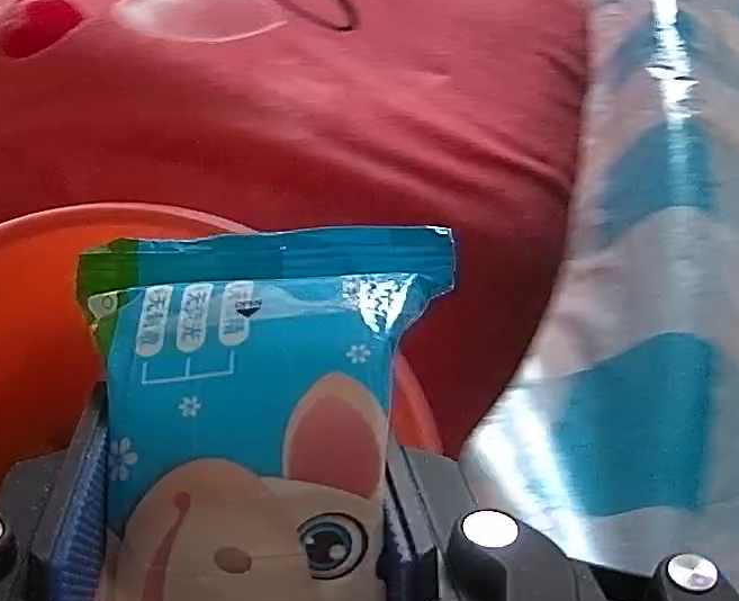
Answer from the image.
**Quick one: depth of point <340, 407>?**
10.0 centimetres

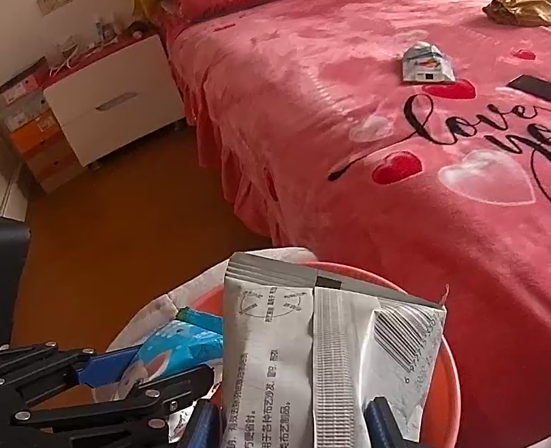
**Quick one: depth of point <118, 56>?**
147.3 centimetres

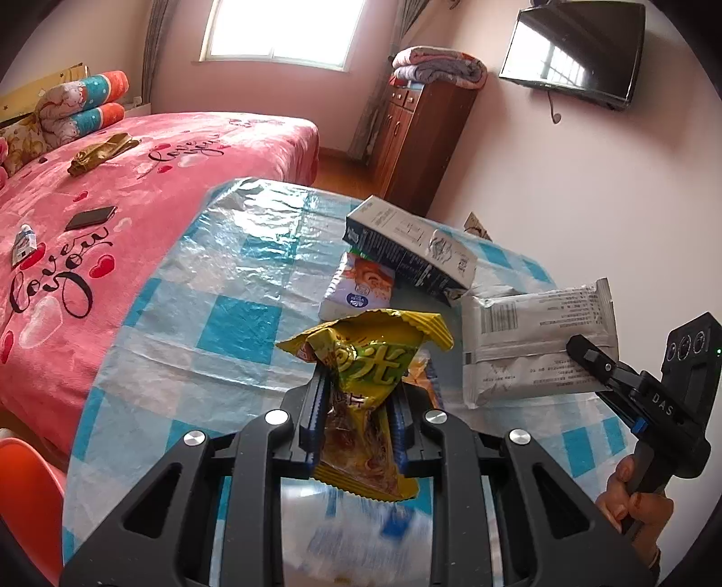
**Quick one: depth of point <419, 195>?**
161.8 centimetres

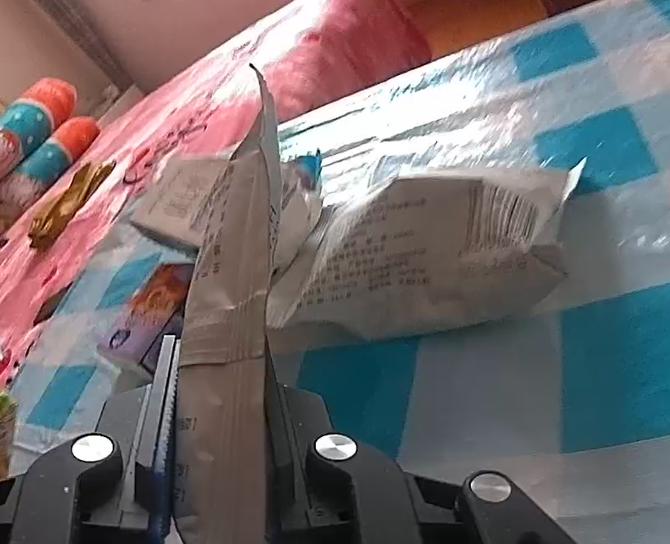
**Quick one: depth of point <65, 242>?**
102.5 centimetres

